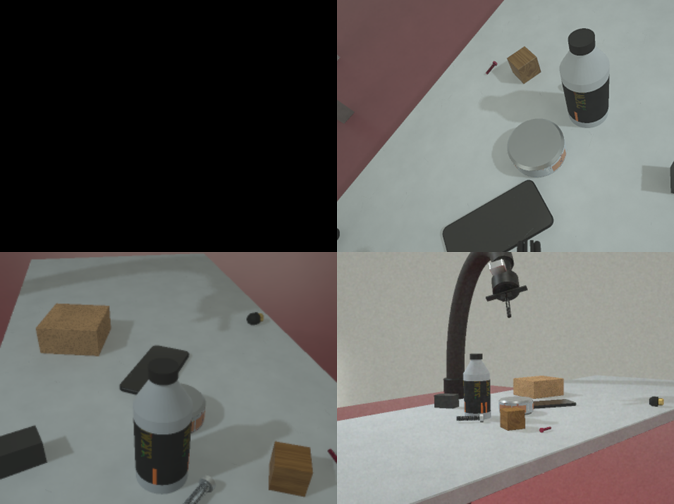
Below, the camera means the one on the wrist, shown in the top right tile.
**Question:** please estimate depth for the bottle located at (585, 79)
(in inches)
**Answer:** roughly 12.2 in

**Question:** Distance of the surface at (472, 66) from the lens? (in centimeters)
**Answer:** roughly 55.5 cm

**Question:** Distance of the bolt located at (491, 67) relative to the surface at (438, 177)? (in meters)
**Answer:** roughly 0.236 m

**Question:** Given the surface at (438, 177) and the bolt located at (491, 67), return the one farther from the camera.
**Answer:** the bolt located at (491, 67)

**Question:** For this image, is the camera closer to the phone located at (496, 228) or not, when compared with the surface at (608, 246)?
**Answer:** no

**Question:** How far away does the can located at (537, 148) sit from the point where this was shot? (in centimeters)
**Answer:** roughly 36.9 cm

